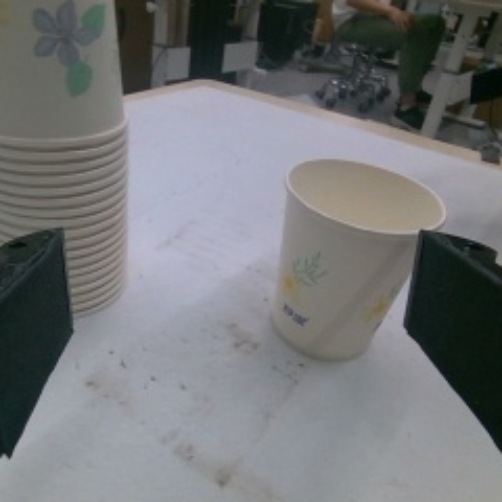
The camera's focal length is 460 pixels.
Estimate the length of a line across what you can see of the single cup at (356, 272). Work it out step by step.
True size ~ 9.7 cm
Edges: (347, 358), (369, 165)
Apparent size = sqrt((369 - 347)**2 + (358 - 165)**2) = 194 px
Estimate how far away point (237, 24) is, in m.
2.660
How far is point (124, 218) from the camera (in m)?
0.237
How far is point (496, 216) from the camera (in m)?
0.389
